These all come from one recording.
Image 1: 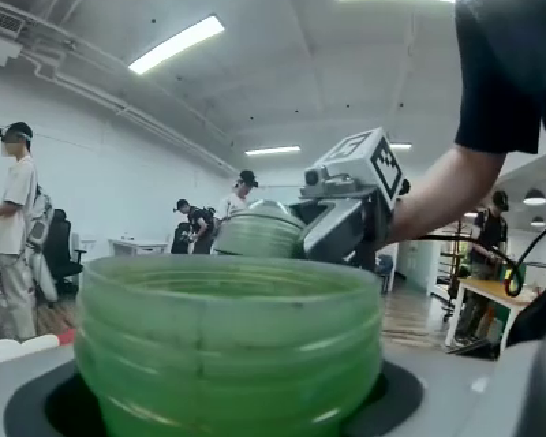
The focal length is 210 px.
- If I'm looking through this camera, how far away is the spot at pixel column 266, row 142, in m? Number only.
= 5.69
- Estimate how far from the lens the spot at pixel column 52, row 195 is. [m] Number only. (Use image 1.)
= 1.76
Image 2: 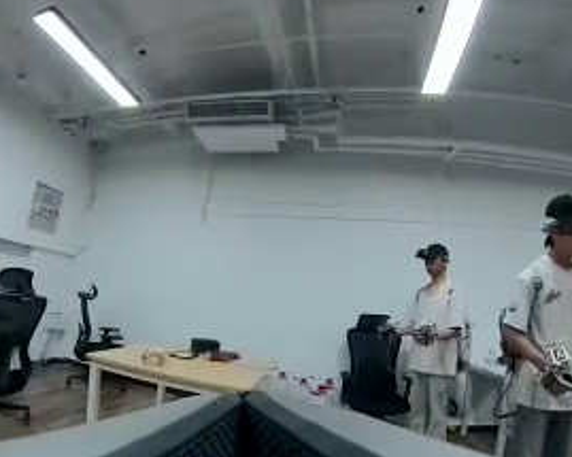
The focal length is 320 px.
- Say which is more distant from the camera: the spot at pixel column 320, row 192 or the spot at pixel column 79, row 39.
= spot at pixel column 320, row 192
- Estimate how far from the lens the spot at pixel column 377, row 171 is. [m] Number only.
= 3.50
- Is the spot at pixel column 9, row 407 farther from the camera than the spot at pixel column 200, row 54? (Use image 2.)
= No
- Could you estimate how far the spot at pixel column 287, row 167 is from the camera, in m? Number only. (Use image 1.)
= 5.69
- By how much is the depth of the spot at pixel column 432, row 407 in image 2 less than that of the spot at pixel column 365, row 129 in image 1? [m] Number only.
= 2.42
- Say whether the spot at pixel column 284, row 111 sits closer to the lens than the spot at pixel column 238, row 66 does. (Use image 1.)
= No
